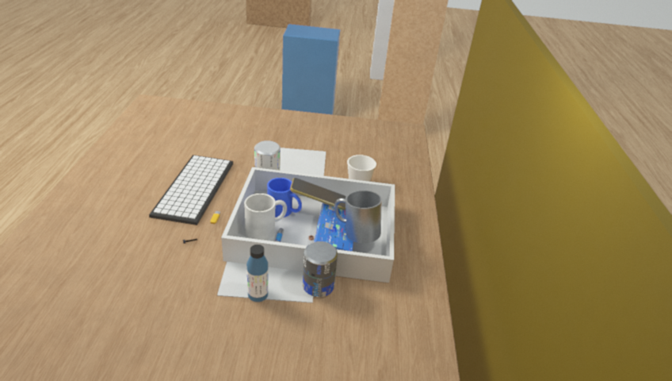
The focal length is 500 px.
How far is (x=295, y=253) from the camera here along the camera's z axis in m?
1.167

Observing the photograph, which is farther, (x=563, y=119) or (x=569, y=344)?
(x=563, y=119)

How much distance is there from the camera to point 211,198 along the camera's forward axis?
139.0 centimetres

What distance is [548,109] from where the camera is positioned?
950mm

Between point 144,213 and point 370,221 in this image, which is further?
point 144,213

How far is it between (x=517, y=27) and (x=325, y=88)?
1.811 metres

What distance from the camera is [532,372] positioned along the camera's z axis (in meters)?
0.892

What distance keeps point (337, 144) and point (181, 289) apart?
76.6 centimetres

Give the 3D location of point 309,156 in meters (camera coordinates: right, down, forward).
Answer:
(-0.085, -0.108, 1.611)

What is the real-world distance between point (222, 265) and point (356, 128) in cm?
79.0

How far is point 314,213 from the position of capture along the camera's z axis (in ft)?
4.505

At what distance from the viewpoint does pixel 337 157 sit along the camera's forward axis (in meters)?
1.625

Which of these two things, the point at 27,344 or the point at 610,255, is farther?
the point at 27,344

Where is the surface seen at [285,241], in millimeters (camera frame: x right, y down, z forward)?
(-128, 130, 1274)

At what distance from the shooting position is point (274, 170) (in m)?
1.401

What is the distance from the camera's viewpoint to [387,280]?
3.895 ft

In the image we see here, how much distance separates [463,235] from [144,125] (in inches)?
43.51
